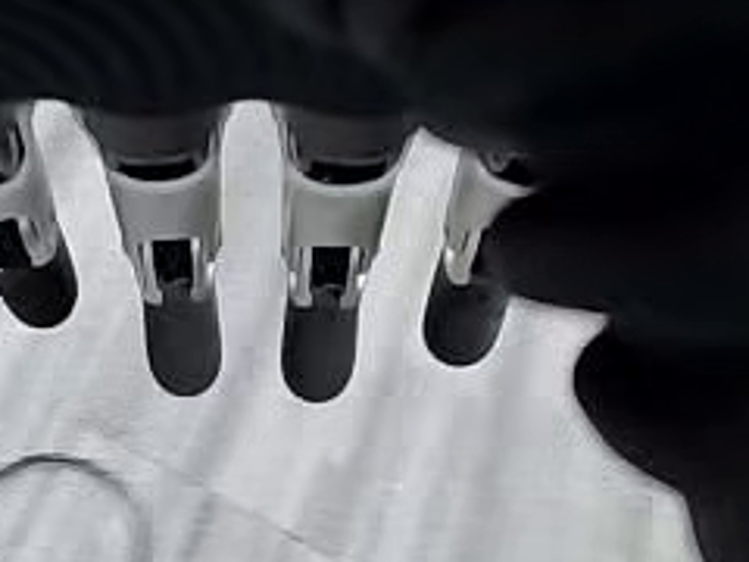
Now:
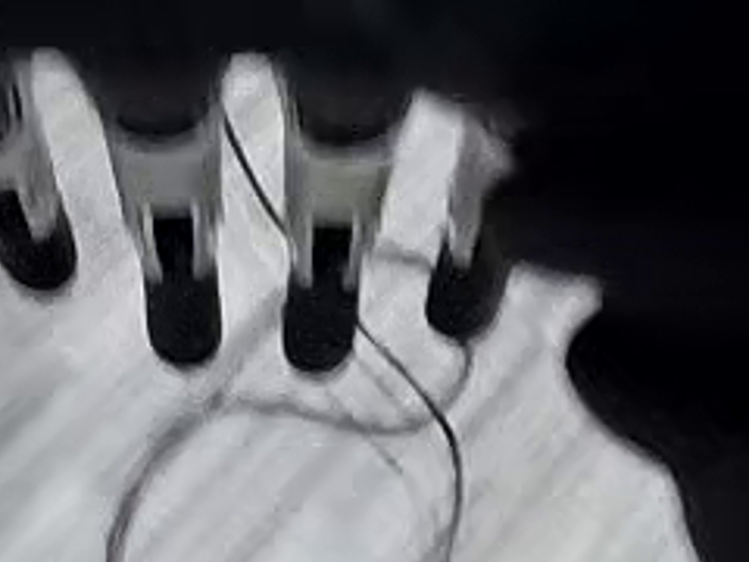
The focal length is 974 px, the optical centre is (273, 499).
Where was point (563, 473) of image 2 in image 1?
out of view
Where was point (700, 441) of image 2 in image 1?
on the gripper
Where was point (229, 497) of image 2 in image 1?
out of view
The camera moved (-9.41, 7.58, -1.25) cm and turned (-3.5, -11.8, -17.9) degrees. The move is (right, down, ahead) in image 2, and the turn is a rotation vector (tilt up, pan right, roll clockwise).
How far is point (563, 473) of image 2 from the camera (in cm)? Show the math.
Same point in image 1: out of view, so can't triangulate
Depth ≈ 67.6 cm
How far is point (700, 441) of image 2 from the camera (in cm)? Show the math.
Same point in image 1: it moves with the camera, so can't triangulate
Depth ≈ 6.5 cm
